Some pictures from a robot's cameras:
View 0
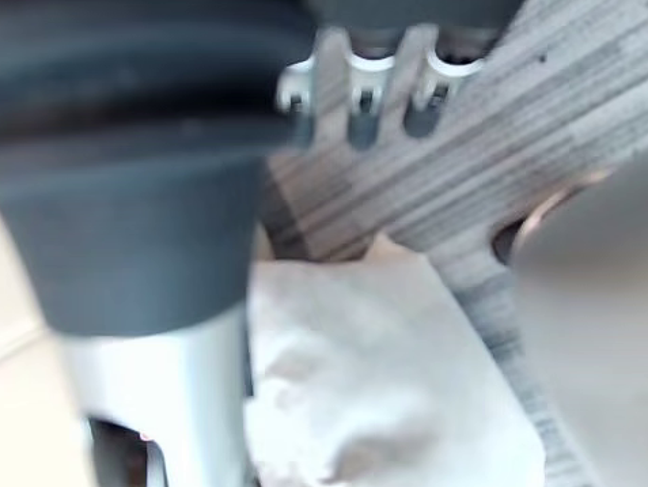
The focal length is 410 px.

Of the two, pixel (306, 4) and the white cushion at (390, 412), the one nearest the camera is pixel (306, 4).
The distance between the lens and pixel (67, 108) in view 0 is 4.9 centimeters.
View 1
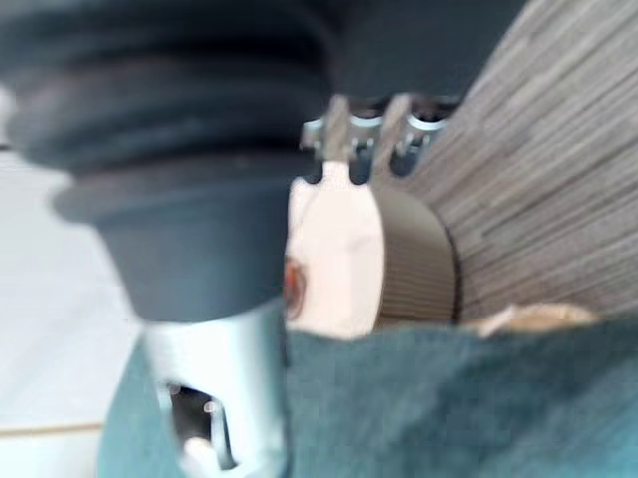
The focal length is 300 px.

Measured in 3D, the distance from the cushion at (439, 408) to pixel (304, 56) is 10.4 centimeters.
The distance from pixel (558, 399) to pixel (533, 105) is 76.4 centimeters.
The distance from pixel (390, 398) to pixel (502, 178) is 70.4 centimeters.
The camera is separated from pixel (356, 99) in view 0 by 14.8 centimeters.
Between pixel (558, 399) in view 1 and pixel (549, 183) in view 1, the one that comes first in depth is pixel (558, 399) in view 1.
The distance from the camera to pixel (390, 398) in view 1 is 10.9 centimeters.
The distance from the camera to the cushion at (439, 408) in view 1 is 9.7 centimeters.
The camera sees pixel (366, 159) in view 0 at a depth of 62.7 centimeters.
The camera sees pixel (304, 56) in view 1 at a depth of 4.4 centimeters.
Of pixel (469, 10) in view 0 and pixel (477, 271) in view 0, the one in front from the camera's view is pixel (469, 10) in view 0.
